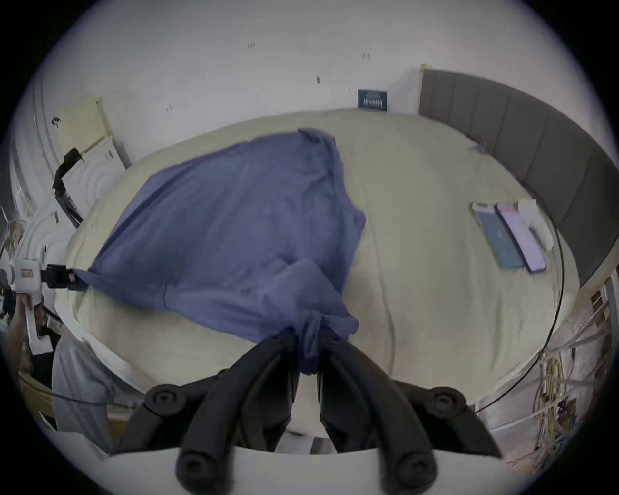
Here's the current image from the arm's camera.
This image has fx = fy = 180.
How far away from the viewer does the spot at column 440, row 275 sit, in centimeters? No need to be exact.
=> It's roughly 19 cm from the lens.
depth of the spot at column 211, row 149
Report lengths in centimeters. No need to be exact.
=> Approximately 65 cm.
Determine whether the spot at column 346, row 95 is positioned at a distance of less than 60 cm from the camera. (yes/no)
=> no
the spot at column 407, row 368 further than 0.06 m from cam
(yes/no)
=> yes
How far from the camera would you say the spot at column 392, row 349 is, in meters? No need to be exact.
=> Its depth is about 0.16 m.
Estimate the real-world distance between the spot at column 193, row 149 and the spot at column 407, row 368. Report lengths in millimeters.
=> They're about 1119 mm apart.
